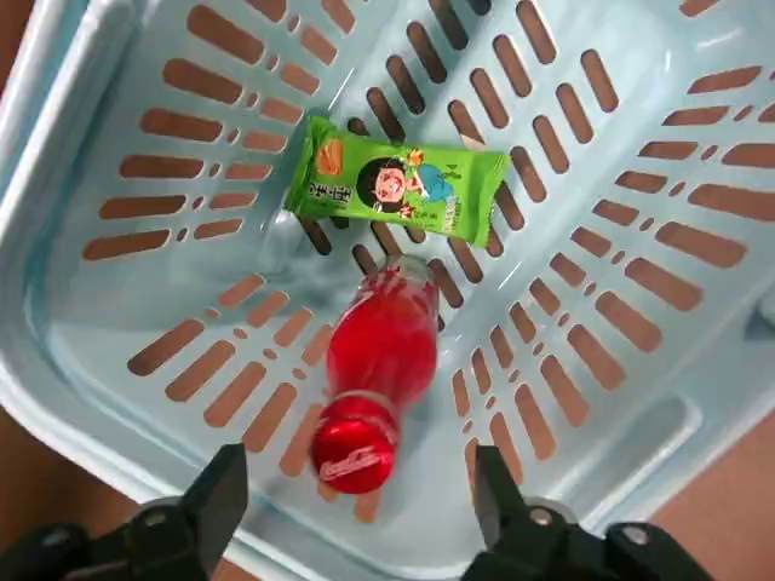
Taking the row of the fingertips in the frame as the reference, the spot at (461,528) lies below it.
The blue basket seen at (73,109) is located 14.0cm from the end effector's fingertips.
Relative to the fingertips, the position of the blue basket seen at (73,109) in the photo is higher.
